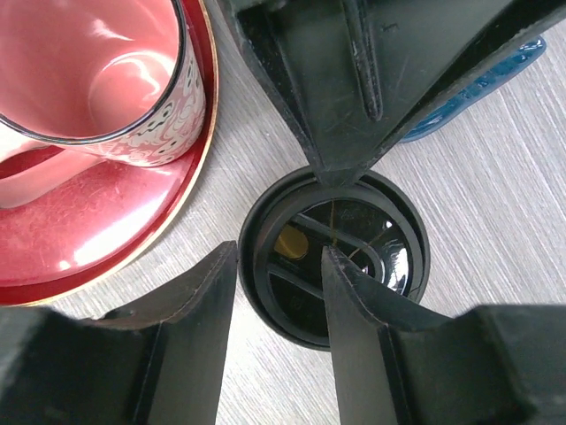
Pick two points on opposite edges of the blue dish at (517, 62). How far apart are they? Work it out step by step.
Physical span: about 13.0 cm
Edge pixels: (407, 142), (545, 42)
Span in the image = sqrt((545 - 407)^2 + (142 - 42)^2) = 170 px
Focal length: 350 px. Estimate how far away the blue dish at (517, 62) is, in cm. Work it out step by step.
Distance = focal length * physical span / span in the image = 350 * 13.0 / 170 = 26.8 cm
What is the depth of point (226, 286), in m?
0.126
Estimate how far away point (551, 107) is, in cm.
29.4
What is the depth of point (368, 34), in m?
0.077
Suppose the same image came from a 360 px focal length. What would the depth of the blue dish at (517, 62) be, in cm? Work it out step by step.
Distance = focal length * physical span / span in the image = 360 * 13.0 / 170 = 27.5 cm
